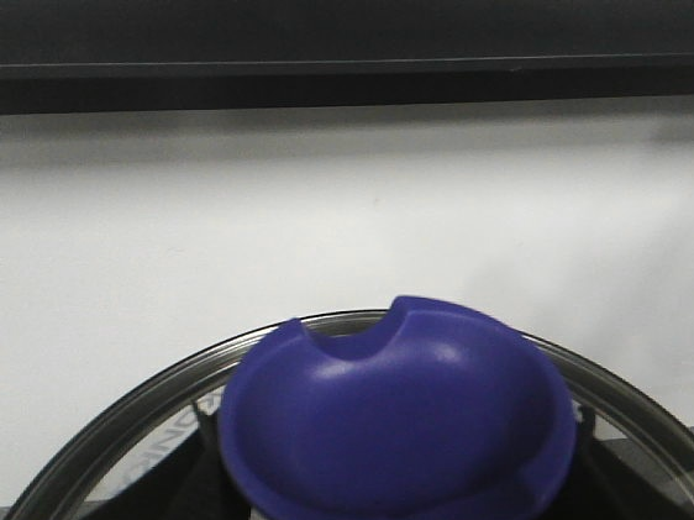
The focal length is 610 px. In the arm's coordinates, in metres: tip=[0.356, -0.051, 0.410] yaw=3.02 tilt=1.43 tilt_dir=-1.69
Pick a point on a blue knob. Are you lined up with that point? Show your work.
Blue knob: pixel (408, 439)
Spot straight below the gripper: (393, 445)
Error right in the picture ~ 0.002 m
Error up in the picture ~ -0.007 m
Picture right, in the arm's axes = (cos(yaw), sin(yaw)) = (cos(3.02), sin(3.02)) = (-0.993, 0.121)
Picture up, in the arm's axes = (-sin(yaw), cos(yaw)) = (-0.121, -0.993)
Move = error right * picture right + error up * picture up = 0.002 * (-0.993, 0.121) + (-0.007) * (-0.121, -0.993) = (-0.001, 0.007) m
New position = tip + move = (0.356, -0.051) + (-0.001, 0.007) = (0.355, -0.044) m
Distance to move = sqrt((-0.001)**2 + 0.007**2) = 0.007 m
Lined up (within 0.02 m)? 0.007 < 0.02, so yes
